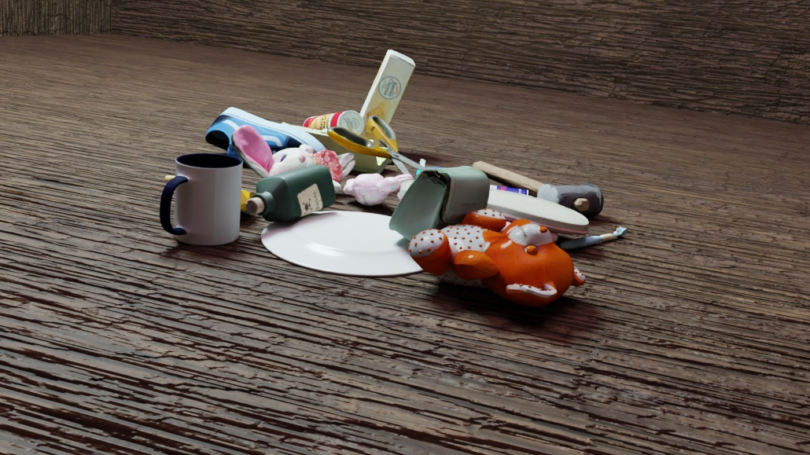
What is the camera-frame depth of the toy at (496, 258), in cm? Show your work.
Edges: (419, 232), (583, 284)
Physical size parallel to the image plane ≈ 19.3 cm
Size in pixels = √((583 - 419)² + (284 - 232)²) = 172 px
Focal length ≈ 720 px
Distance = focal length × physical size / size in pixels = 720 × 19.3 / 172 = 80.8 cm
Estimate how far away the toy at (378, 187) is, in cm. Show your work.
Edges: (348, 180), (412, 180)
Physical size parallel to the image plane ≈ 9.7 cm
Size in pixels = 412 - 348 = 64 px
Distance = focal length × physical size / size in pixels = 720 × 9.7 / 64 = 109.1 cm
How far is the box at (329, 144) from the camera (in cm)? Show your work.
Edges: (291, 126), (384, 168)
Physical size parallel to the image plane ≈ 18.6 cm
Size in pixels = √((384 - 291)² + (168 - 126)²) = 102 px
Distance = focal length × physical size / size in pixels = 720 × 18.6 / 102 = 131.3 cm
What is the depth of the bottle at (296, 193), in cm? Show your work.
Edges: (245, 207), (333, 184)
Physical size parallel to the image plane ≈ 12.1 cm
Size in pixels = √((333 - 245)² + (207 - 184)²) = 91 px
Distance = focal length × physical size / size in pixels = 720 × 12.1 / 91 = 95.7 cm
